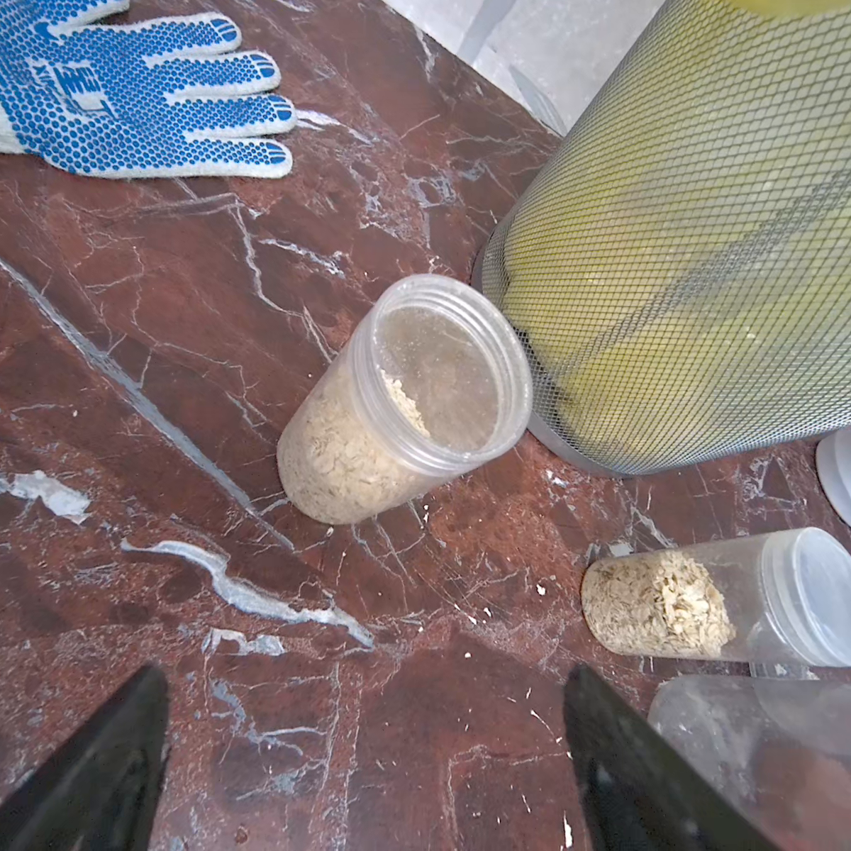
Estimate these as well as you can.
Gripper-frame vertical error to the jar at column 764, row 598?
It's 2.8 in down in the gripper's frame.
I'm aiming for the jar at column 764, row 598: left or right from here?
Right for the jar at column 764, row 598.
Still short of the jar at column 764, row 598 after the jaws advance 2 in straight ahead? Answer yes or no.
yes
